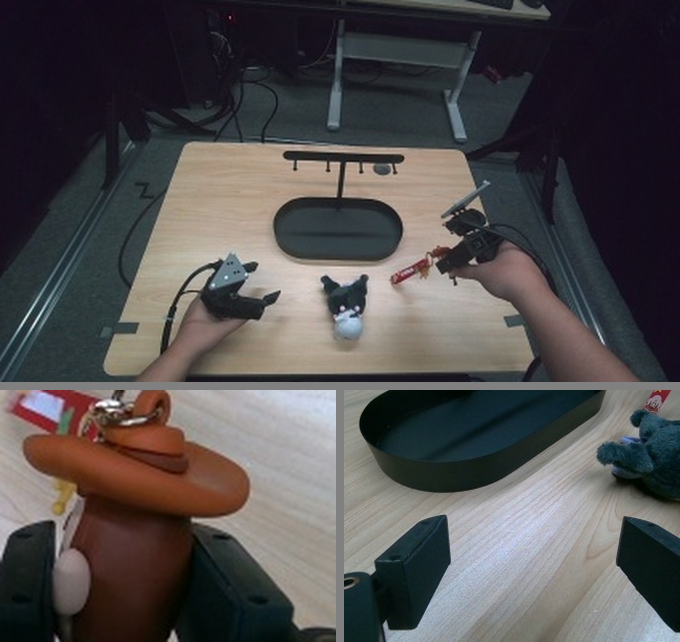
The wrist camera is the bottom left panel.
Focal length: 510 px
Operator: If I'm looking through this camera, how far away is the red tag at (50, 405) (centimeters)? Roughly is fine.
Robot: Approximately 22 centimeters.
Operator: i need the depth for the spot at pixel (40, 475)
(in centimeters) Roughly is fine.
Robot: Approximately 23 centimeters.
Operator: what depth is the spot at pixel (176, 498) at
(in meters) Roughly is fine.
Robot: Approximately 0.08 meters.
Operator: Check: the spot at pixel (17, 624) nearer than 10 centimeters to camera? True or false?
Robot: True.
